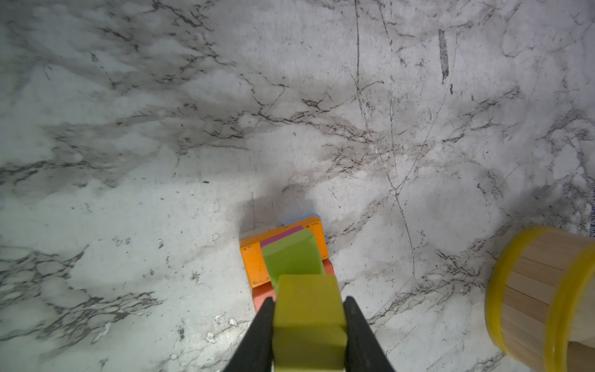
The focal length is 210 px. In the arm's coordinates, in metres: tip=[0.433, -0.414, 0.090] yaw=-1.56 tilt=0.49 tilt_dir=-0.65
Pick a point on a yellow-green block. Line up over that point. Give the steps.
Yellow-green block: at (308, 319)
Where the gripper would land: (304, 311)
Gap right in the image ≈ -0.001 m
Gap up in the image ≈ 0.004 m
Image right, in the arm's axes = (cos(yaw), sin(yaw)) = (cos(-1.56), sin(-1.56)) = (0.011, -1.000)
Image up, in the arm's axes = (-sin(yaw), cos(yaw)) = (1.000, 0.011)
Move = gap right × image right + gap up × image up = -0.001 × (0.011, -1.000) + 0.004 × (1.000, 0.011) = (0.004, 0.001) m
New position = tip + move = (0.433, -0.414) + (0.004, 0.001) = (0.437, -0.413) m
Distance to move = √(0.004² + 0.001²) = 0.004 m
Lined up already (within 0.02 m)? 0.004 < 0.02, so yes
